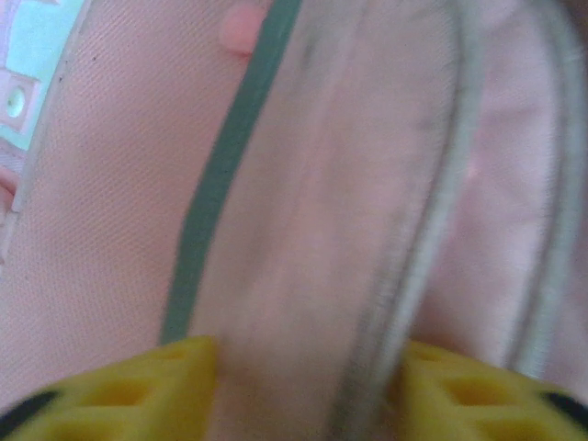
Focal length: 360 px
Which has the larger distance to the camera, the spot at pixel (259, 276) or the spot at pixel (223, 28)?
The spot at pixel (223, 28)
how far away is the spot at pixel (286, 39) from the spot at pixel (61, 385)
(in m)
0.101 m
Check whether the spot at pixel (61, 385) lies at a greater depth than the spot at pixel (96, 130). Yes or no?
No
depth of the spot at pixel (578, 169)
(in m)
0.081 m
